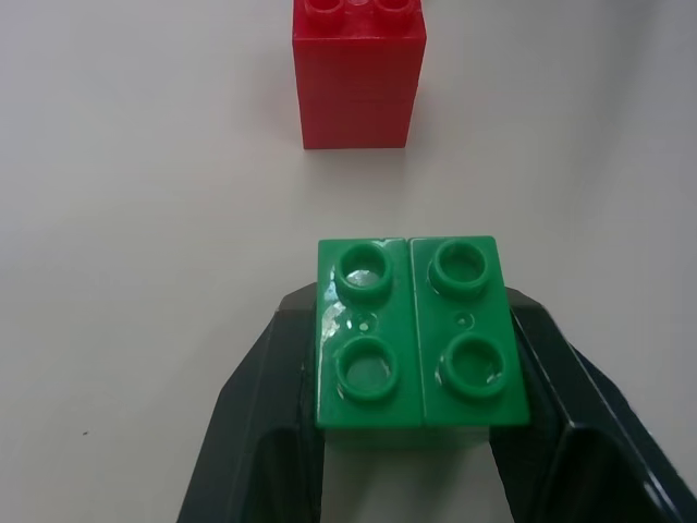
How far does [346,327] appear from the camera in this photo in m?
0.071

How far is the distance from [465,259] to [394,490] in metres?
0.047

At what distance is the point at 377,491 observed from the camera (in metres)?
0.083

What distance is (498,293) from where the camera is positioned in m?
0.073

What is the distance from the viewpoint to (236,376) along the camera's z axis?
6.6cm

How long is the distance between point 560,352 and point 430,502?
3.9 cm

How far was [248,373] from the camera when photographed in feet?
0.219

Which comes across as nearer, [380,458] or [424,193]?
[380,458]

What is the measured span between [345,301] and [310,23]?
0.066 m

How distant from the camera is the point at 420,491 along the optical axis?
0.272 ft

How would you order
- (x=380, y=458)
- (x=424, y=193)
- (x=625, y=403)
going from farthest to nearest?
(x=424, y=193) → (x=380, y=458) → (x=625, y=403)

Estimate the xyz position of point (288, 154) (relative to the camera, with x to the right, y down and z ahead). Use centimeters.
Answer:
(-1.8, -3.2, 12.7)

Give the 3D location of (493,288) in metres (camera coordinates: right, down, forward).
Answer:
(0.025, 0.004, 0.073)

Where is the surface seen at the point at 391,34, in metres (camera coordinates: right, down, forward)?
(0.010, -0.051, 0.096)

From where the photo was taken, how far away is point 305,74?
0.104 meters

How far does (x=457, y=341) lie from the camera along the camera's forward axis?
66mm

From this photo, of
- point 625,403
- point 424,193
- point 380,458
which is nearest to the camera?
point 625,403

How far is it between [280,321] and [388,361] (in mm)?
22

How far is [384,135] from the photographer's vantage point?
124mm

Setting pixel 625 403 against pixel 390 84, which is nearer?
pixel 625 403

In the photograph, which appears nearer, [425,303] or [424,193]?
[425,303]
